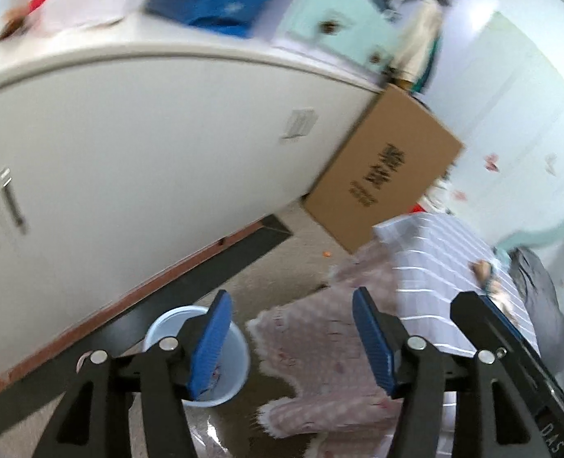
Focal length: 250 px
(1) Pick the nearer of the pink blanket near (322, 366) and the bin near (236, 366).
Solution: pink blanket
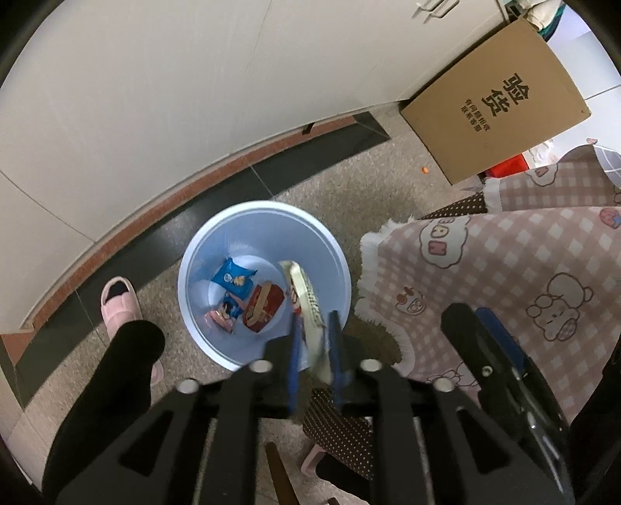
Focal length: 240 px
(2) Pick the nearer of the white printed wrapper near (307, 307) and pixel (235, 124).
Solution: white printed wrapper near (307, 307)
